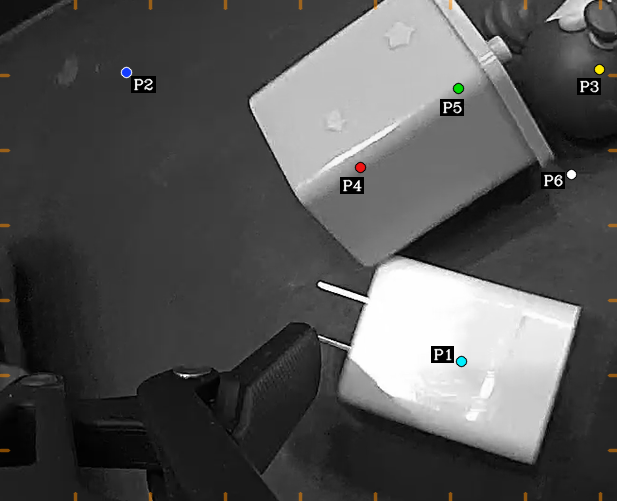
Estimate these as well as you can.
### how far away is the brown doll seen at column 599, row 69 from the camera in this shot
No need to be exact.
14 centimeters

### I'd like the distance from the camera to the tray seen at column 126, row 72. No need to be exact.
22 centimeters

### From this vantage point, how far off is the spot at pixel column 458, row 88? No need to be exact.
13 centimeters

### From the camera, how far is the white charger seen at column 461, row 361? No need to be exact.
14 centimeters

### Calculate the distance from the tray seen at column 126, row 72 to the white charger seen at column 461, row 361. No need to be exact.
14 centimeters

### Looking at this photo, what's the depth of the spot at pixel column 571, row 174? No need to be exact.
16 centimeters

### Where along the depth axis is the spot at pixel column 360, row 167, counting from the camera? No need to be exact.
14 centimeters

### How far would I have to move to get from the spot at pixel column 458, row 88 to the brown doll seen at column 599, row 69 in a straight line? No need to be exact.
3 centimeters

